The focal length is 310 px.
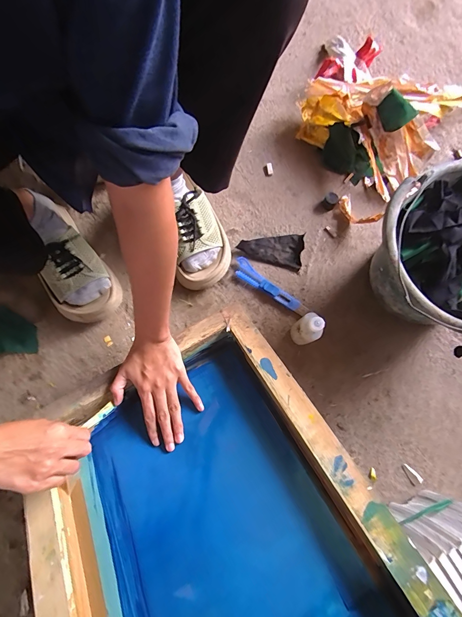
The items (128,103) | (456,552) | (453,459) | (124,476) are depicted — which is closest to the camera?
(128,103)

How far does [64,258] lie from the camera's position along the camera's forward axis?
470 millimetres

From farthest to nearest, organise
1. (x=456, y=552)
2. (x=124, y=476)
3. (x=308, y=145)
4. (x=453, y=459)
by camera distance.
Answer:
(x=308, y=145), (x=453, y=459), (x=124, y=476), (x=456, y=552)

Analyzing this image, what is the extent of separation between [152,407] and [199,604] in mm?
221

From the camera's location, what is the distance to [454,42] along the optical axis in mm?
694

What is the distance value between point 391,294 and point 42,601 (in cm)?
56.8

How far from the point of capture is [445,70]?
0.675 meters

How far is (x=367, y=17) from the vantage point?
71.9 cm

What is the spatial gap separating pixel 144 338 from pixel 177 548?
0.258m

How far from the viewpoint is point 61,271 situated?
1.588 ft

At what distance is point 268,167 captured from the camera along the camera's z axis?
60.2 centimetres

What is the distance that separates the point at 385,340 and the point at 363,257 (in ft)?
0.503

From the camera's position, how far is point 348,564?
0.337 m

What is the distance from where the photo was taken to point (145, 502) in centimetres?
40.4

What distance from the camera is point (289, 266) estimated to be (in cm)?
55.3

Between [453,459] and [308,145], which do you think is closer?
[453,459]

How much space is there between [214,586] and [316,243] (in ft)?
1.677

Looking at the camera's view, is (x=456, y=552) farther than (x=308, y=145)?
No

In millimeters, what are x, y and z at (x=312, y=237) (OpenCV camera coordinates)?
(150, -131, 573)

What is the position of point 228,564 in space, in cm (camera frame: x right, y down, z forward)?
(-0.3, 28.8, 35.2)

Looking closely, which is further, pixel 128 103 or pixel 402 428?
pixel 402 428

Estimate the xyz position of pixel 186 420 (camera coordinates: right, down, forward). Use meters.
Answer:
(-0.064, 0.162, 0.453)

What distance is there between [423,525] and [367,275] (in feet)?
1.200
